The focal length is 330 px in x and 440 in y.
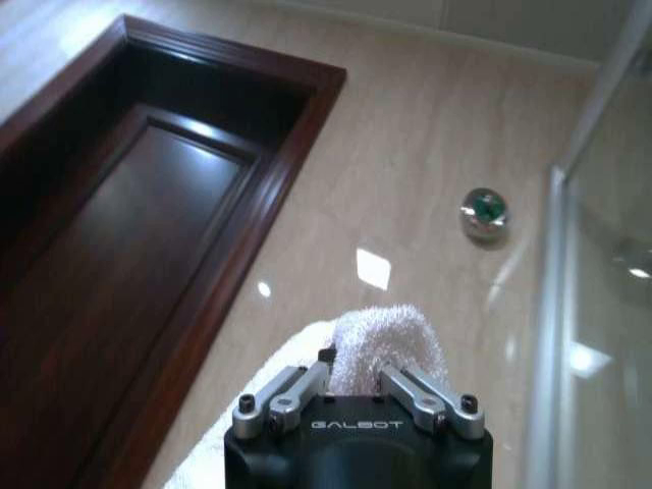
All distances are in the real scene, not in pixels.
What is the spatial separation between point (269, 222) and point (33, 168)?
71.8cm

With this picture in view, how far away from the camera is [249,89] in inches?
36.07

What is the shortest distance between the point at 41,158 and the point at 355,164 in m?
0.859

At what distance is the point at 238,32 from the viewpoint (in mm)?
1004

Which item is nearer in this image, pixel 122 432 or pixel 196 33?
pixel 122 432

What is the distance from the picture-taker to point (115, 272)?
0.783 m

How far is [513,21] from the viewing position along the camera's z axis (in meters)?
0.810

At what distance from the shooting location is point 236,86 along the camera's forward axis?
3.046ft

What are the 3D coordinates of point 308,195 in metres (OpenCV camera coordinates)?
(-0.044, -0.084, 0.704)

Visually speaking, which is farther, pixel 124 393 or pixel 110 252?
pixel 110 252

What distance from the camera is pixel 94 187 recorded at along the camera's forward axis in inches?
36.15

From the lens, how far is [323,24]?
0.986 meters

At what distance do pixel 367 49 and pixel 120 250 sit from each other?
0.754 meters

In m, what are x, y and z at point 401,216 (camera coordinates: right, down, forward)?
(0.145, -0.047, 0.659)

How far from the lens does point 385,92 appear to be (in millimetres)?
831

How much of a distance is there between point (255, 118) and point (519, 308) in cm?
74.7

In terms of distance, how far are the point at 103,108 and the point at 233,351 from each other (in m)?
0.838

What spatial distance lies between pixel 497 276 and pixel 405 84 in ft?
1.459

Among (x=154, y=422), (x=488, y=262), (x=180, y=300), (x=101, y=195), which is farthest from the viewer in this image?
(x=101, y=195)

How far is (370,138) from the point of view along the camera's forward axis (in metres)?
0.763

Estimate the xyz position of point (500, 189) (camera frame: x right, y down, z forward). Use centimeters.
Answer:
(34.8, -8.8, 66.7)

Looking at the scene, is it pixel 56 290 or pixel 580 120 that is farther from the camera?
pixel 56 290

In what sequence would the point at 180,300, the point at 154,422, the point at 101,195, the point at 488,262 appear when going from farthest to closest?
the point at 101,195
the point at 180,300
the point at 488,262
the point at 154,422
